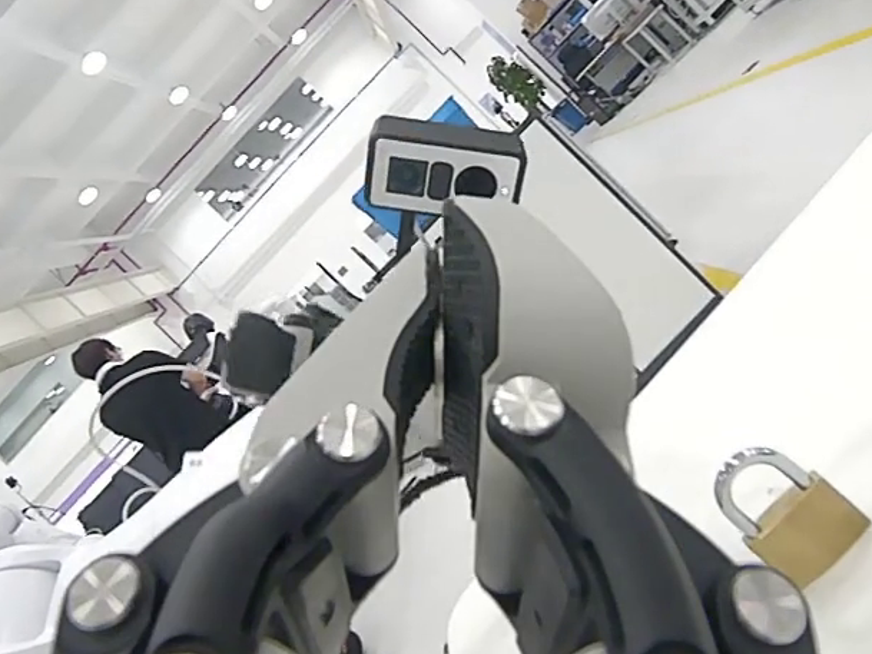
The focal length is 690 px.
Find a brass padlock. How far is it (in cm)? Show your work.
Pixel: (808, 528)
Endpoints: (751, 547), (815, 473)
Size in the image = √((815 − 751)² + (547 − 473)²) = 98 px
Physical size ≈ 4.2 cm
Depth = focal length × physical size ÷ size in the image = 690 × 4.2 ÷ 98 = 29.6 cm
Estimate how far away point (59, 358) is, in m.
6.123
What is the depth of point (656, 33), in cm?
591.4
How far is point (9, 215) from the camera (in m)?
5.521
